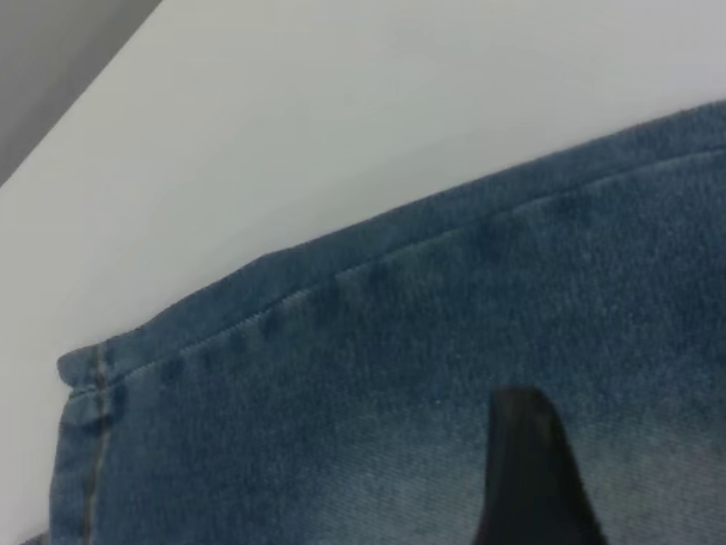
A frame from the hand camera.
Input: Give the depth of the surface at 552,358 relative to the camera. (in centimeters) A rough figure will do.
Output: Depth: 22 centimeters.
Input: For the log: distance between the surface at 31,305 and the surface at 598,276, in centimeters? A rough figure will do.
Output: 19 centimeters
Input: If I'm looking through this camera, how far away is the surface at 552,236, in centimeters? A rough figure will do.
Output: Maybe 22 centimeters.
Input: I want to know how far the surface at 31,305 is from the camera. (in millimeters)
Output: Depth: 297 millimeters.
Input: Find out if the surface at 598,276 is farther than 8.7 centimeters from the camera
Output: Yes
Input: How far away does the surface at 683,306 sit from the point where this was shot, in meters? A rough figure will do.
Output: I'd estimate 0.21 meters.
